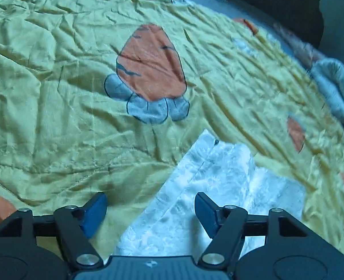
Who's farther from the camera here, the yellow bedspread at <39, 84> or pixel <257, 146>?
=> Pixel <257, 146>.
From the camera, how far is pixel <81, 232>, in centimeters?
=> 6.6 cm.
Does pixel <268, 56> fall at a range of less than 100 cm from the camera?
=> Yes.
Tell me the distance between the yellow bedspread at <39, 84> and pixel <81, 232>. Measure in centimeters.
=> 16.9 cm.
